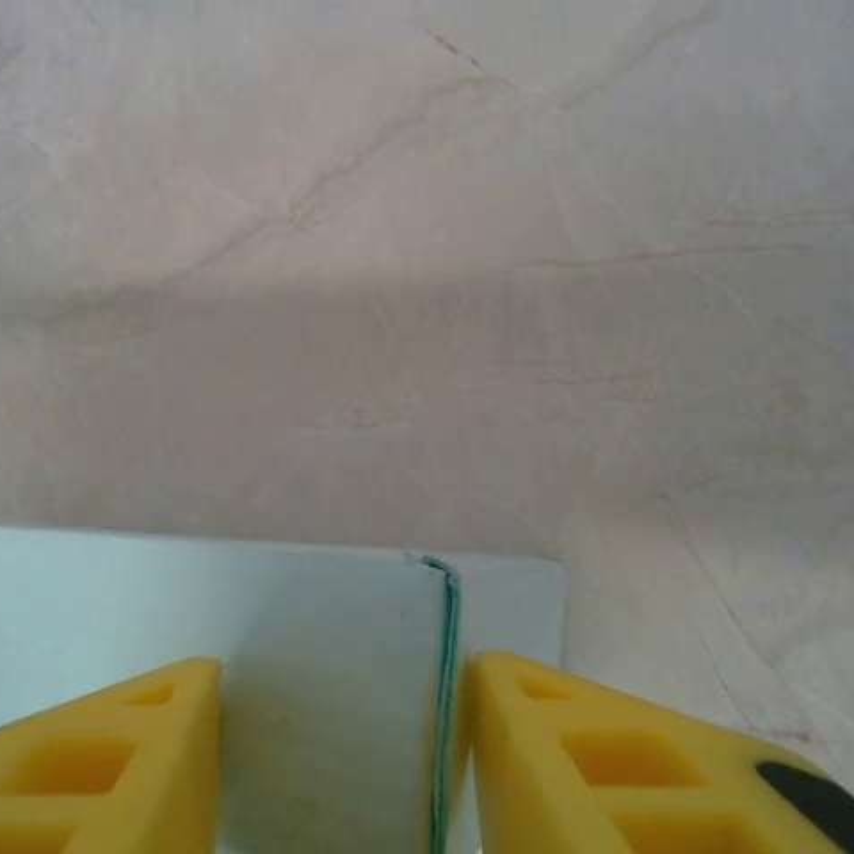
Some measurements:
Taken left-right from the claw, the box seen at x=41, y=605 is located 48 mm to the left.
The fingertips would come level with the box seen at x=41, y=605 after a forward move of 19 mm.
